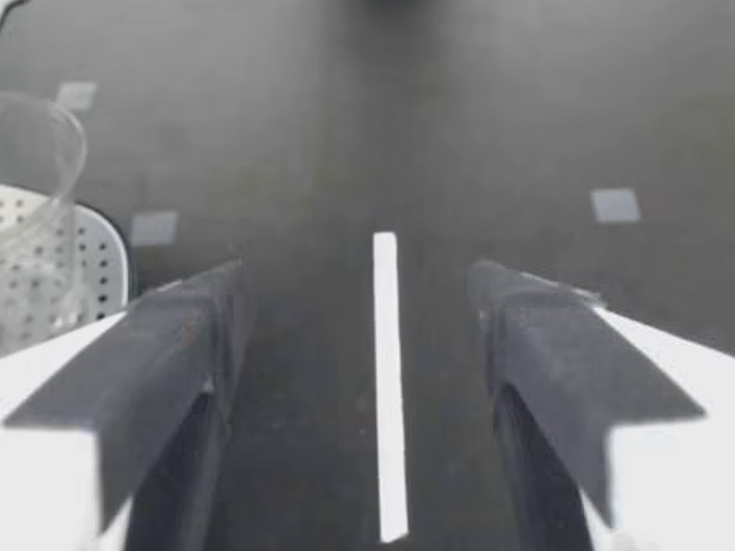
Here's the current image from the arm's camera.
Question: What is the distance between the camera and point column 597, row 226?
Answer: 0.458 metres

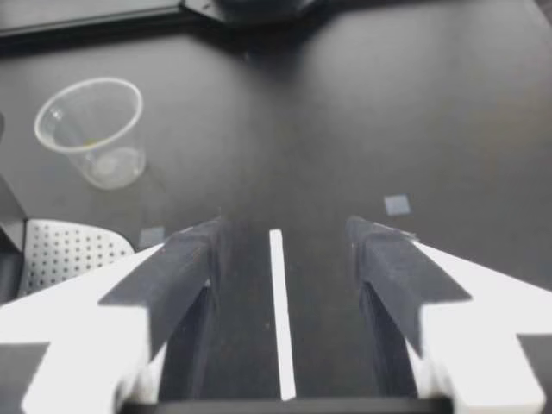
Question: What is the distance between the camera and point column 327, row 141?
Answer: 0.517 metres

